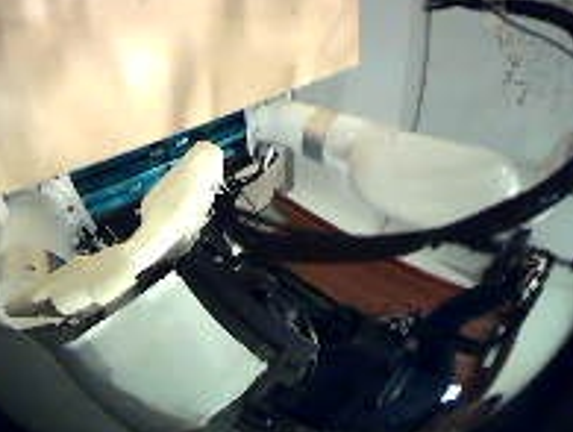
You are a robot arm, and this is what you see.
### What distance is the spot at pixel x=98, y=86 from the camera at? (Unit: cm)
It's 15.9 cm away.

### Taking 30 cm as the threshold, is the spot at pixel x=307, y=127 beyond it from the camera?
yes

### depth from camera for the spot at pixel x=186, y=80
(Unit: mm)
Roughly 231 mm.

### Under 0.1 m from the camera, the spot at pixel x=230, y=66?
no

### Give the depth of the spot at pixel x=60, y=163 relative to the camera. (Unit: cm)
Looks like 18.1 cm.

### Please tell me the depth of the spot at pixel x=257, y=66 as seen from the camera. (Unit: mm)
That's 301 mm.

